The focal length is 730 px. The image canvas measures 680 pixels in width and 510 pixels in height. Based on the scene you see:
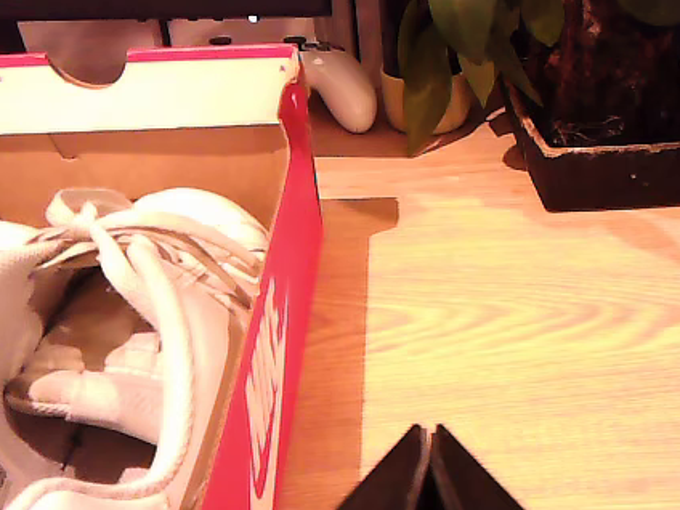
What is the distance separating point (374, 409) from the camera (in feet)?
1.016

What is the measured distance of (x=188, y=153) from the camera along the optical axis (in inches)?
15.95

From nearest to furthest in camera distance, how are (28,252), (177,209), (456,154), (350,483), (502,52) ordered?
(28,252) < (350,483) < (177,209) < (502,52) < (456,154)

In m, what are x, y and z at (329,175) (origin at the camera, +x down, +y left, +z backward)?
(-0.054, 0.007, -0.500)

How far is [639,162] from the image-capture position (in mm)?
403

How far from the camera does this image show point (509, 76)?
436 millimetres

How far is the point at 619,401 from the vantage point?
296 millimetres

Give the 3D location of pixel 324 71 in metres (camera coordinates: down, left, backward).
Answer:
(-0.135, 0.010, -0.548)

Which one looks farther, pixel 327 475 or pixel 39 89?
pixel 39 89

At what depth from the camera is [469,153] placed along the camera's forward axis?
20.04 inches

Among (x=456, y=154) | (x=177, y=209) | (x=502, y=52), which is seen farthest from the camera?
(x=456, y=154)

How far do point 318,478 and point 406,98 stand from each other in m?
0.293

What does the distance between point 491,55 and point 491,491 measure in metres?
0.372

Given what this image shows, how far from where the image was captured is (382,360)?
0.336 m

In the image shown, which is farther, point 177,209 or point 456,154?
point 456,154

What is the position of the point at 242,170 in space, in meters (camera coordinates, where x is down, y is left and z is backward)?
(-0.046, 0.052, -0.408)

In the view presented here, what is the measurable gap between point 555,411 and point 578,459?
1.05 inches

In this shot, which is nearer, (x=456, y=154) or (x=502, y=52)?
(x=502, y=52)

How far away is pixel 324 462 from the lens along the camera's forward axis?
0.288m

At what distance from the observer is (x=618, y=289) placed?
36.0 cm

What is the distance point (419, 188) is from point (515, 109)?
0.079m

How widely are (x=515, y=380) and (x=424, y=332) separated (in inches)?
2.13

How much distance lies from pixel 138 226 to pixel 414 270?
0.174 m
